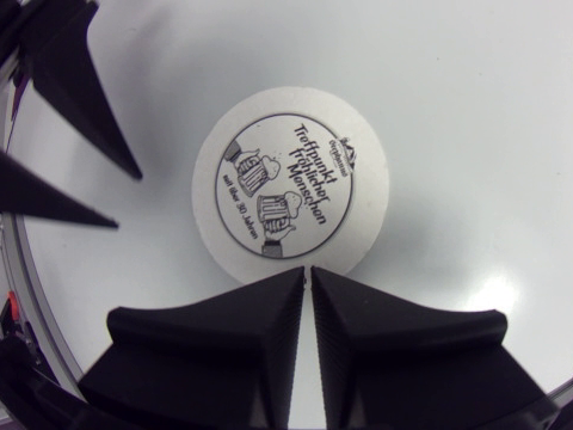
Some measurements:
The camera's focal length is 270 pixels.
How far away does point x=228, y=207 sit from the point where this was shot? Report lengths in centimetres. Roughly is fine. 14
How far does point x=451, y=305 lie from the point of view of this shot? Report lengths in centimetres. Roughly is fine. 10
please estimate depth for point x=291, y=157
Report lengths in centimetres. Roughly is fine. 13
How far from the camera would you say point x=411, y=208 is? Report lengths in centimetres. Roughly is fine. 11
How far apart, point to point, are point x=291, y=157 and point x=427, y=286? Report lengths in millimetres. 89
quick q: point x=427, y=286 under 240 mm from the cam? Yes
